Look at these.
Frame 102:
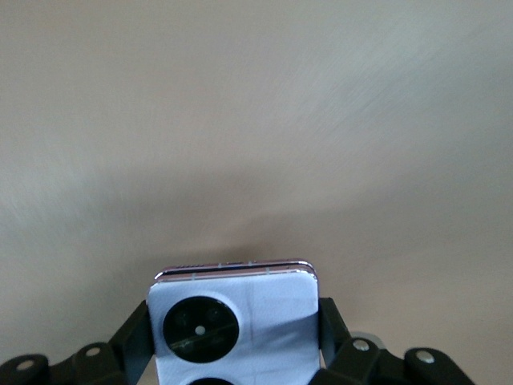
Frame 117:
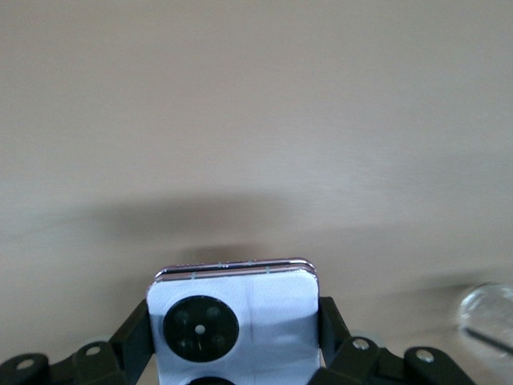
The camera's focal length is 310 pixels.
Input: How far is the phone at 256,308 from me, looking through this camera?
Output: Around 13.2 cm.
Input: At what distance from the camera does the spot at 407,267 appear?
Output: Around 24.1 cm.
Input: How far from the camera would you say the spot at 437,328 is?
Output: Around 24.0 cm.
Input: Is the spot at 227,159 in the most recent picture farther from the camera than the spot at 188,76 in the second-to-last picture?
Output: Yes.
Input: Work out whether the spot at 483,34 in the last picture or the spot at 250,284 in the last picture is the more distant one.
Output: The spot at 483,34 in the last picture.
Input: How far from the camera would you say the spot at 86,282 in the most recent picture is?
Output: Around 23.8 cm.
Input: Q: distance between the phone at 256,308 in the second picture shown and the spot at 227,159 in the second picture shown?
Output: Around 13.4 cm.
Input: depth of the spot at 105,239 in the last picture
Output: Around 23.9 cm.
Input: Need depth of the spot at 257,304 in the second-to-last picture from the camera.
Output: Around 13.1 cm.
